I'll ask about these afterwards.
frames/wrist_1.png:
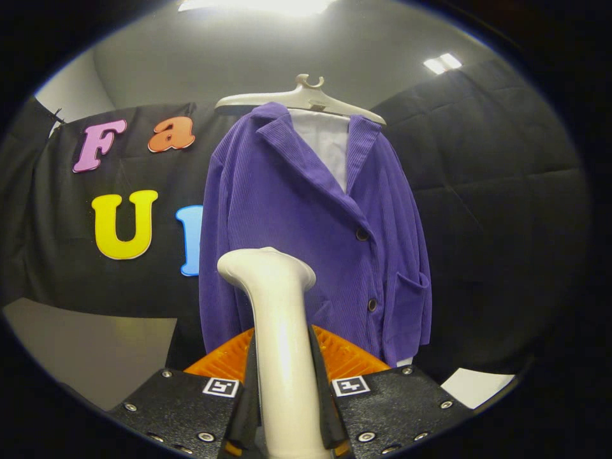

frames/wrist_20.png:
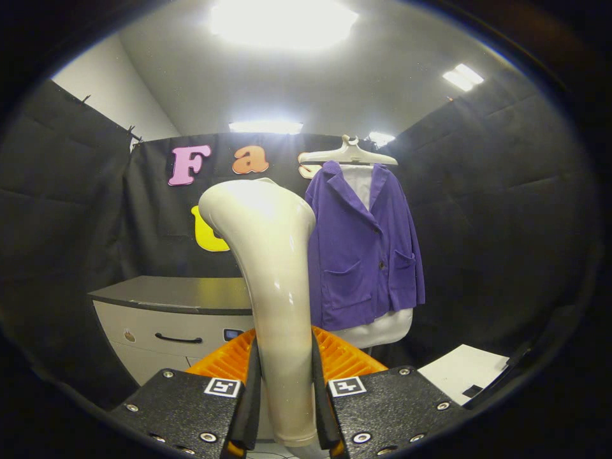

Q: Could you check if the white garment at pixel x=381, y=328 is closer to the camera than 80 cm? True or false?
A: True
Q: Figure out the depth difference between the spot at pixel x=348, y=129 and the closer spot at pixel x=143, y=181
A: 227.5 cm
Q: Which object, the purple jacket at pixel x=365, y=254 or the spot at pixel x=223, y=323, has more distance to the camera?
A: The purple jacket at pixel x=365, y=254
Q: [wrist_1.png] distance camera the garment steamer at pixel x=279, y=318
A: 11.1 cm
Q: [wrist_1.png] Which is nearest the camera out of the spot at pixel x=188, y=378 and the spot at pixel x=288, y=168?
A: The spot at pixel x=188, y=378
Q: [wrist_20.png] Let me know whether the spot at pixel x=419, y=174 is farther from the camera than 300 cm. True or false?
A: False
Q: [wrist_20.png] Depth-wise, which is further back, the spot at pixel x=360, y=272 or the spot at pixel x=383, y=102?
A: The spot at pixel x=383, y=102
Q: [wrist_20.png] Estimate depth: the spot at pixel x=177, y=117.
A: 207.6 cm
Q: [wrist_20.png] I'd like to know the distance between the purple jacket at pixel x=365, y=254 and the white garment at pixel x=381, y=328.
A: 27.8 cm
